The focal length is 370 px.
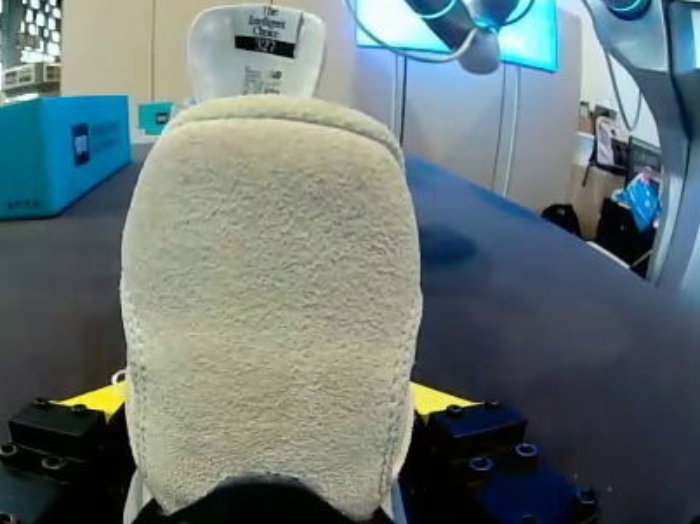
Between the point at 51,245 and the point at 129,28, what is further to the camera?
the point at 129,28

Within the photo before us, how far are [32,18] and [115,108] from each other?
6.176 m

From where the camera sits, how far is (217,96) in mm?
164

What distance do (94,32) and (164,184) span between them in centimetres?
273.6

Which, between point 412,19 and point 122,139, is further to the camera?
point 412,19

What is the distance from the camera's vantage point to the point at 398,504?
74mm

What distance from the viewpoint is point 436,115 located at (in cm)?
218.6

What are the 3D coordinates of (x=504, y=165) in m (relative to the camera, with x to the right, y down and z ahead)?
(1.138, -0.658, 2.420)

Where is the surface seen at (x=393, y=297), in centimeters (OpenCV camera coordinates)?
(0.9, 0.7, 7.2)

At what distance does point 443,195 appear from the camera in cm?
53.6

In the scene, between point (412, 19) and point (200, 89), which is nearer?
point (200, 89)

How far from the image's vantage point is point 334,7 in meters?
1.801

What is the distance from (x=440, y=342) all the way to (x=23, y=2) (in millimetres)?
6782

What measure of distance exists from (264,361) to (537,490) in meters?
0.063

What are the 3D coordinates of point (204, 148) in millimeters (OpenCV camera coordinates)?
(-26, -21, 61)

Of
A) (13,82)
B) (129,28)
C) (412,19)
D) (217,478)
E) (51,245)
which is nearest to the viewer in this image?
(217,478)

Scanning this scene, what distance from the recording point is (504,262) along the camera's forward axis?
0.326 meters

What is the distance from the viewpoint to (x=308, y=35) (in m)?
0.152

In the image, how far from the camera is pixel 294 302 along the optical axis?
0.216ft

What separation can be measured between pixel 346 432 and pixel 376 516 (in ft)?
0.081

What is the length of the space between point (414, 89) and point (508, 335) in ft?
7.197

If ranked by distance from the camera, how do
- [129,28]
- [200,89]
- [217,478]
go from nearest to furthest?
[217,478] → [200,89] → [129,28]

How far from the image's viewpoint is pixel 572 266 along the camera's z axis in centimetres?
33.9
